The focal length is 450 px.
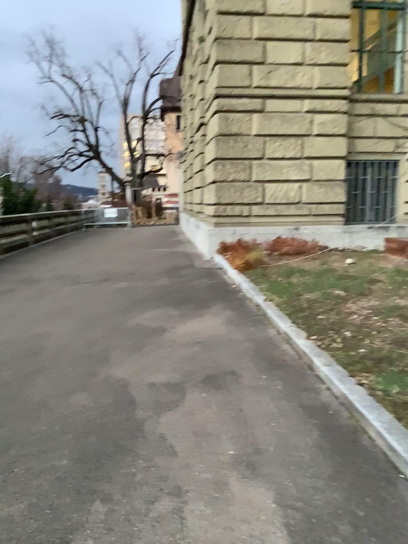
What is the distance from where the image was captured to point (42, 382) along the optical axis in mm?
3479

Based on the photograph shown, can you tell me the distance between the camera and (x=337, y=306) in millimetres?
4926

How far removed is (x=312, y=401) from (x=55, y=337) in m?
2.65

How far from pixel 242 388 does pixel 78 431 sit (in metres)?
1.20

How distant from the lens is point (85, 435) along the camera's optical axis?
271cm

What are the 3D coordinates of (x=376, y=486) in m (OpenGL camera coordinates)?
(0.86, -1.09, -2.23)

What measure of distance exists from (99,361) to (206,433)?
1.50 m

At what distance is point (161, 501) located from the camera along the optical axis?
2.15m

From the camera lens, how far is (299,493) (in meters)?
2.19

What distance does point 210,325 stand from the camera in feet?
15.8

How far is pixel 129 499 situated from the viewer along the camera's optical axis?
2168 millimetres

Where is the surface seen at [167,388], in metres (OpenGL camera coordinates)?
(-0.26, -0.91, -3.34)

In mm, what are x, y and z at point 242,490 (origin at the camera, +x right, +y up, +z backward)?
(193, -1108, -2215)

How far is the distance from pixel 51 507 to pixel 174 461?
2.15 ft

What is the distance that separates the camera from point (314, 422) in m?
2.84

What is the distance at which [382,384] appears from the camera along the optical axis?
3098 millimetres
